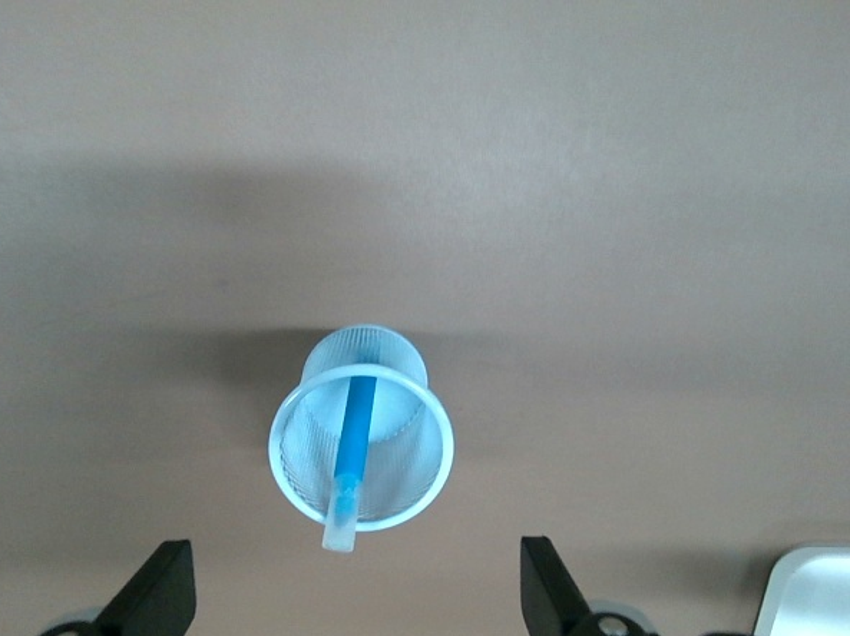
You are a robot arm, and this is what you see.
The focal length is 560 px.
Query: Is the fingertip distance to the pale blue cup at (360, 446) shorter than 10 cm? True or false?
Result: False.
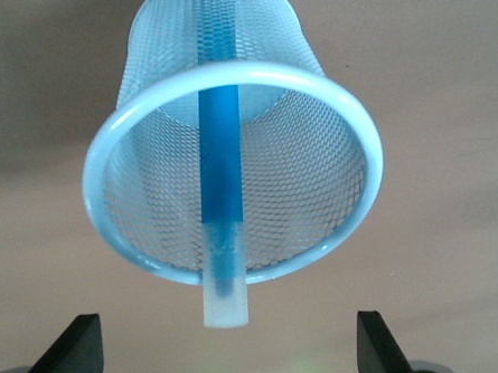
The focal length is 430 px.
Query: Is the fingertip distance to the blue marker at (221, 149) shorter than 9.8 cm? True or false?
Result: True.
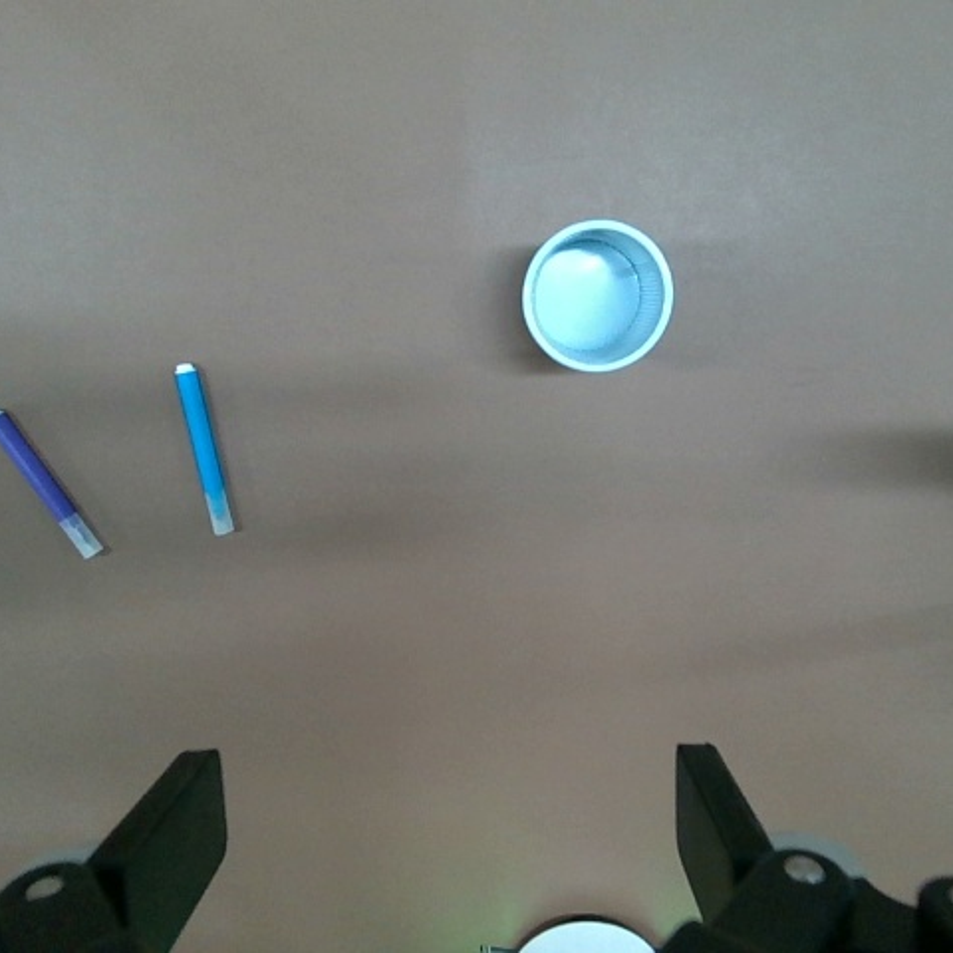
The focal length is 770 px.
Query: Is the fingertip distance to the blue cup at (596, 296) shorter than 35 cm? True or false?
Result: False.
